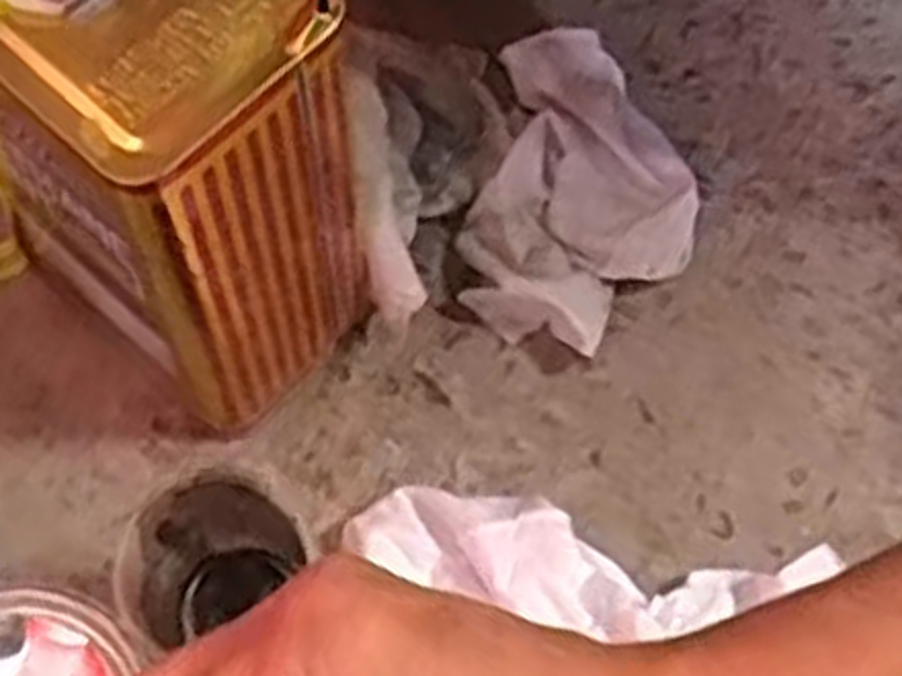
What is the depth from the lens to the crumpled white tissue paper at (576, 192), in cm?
70.0
